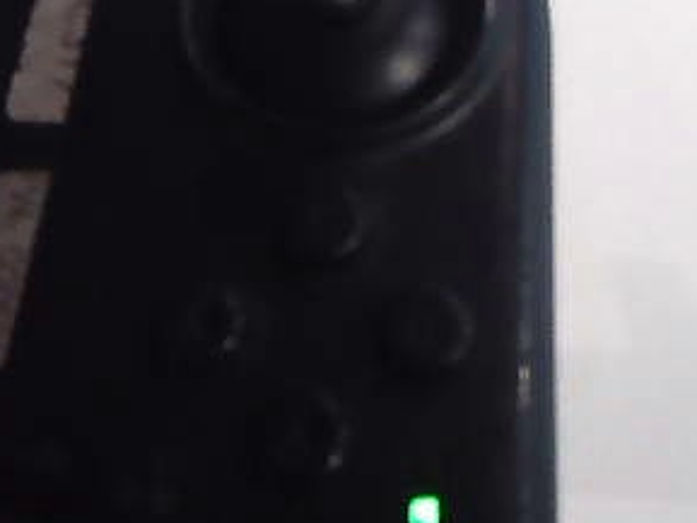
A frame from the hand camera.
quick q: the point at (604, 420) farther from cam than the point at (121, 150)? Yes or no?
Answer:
Yes
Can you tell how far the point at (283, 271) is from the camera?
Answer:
About 8.9 cm from the camera.
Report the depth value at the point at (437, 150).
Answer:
9.0 cm.
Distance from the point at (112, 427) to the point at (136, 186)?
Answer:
That's roughly 2.1 cm.
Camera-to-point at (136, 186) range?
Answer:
9.6 cm from the camera.
